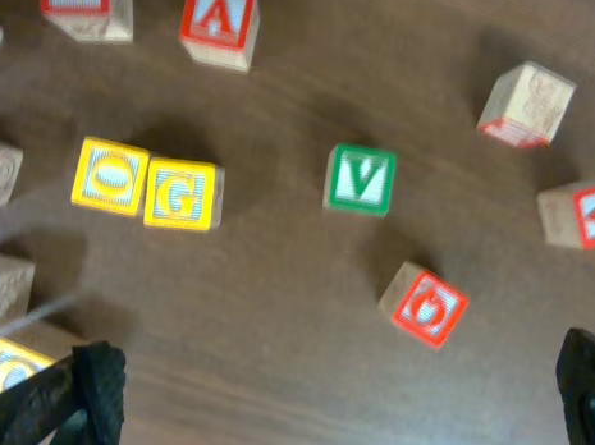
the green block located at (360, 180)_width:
32 mm
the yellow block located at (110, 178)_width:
31 mm
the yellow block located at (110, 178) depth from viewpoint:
196 mm
